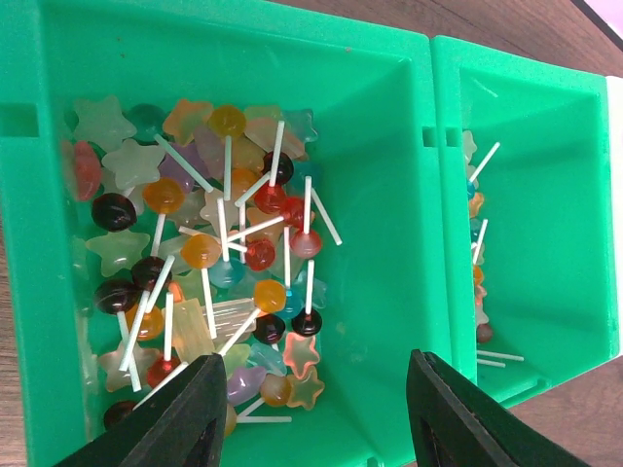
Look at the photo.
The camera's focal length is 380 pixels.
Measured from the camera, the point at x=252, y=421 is 16.9 centimeters away.
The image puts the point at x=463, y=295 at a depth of 13.4 centimeters.
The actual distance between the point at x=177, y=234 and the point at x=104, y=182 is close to 3.4 centimeters.
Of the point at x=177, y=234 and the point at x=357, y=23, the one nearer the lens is the point at x=357, y=23.
